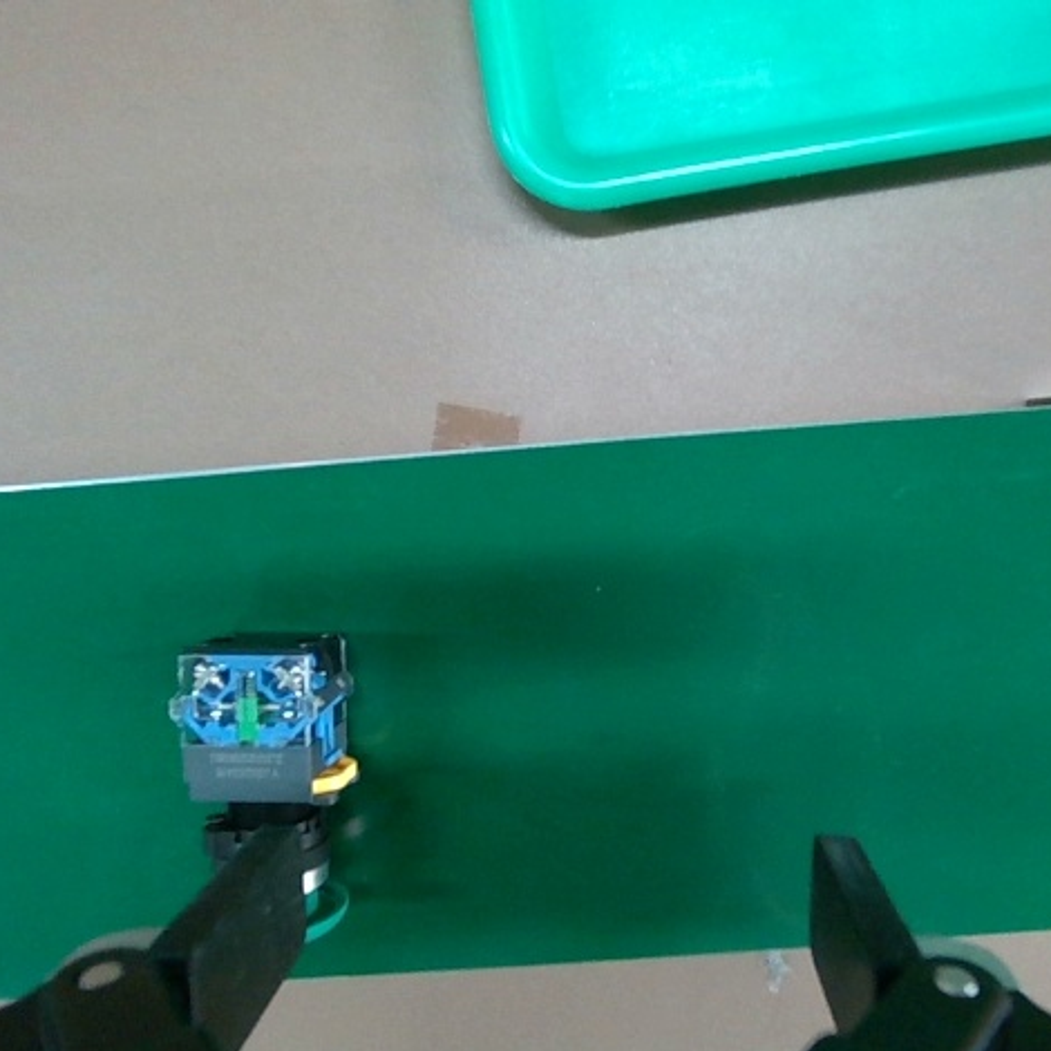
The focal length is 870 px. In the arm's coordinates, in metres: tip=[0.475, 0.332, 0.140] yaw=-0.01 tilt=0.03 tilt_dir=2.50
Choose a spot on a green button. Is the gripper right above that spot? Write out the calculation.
Green button: at (262, 741)
Where the gripper would land: (587, 731)
Gap right in the image ≈ -0.078 m
Gap up in the image ≈ 0.007 m
Image right, in the arm's axes = (cos(yaw), sin(yaw)) = (cos(-0.01), sin(-0.01)) = (1.000, -0.010)
Image up, in the arm's axes = (-sin(yaw), cos(yaw)) = (0.010, 1.000)
Move = gap right × image right + gap up × image up = -0.078 × (1.000, -0.010) + 0.007 × (0.010, 1.000) = (-0.078, 0.008) m
Target = tip + move = (0.475, 0.332) + (-0.078, 0.008) = (0.397, 0.340) m
Distance to move = √((-0.078)² + 0.008²) = 0.078 m
Lined up (within 0.02 m)? 0.078 ≥ 0.02, so no
